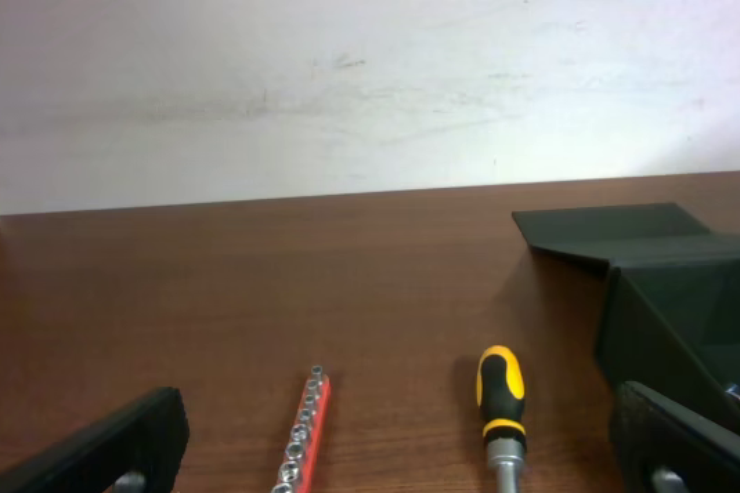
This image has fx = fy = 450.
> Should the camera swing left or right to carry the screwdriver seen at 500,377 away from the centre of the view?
left
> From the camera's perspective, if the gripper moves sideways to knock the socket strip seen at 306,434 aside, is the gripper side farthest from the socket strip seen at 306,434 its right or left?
right
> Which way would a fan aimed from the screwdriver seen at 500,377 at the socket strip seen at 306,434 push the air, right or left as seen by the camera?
left
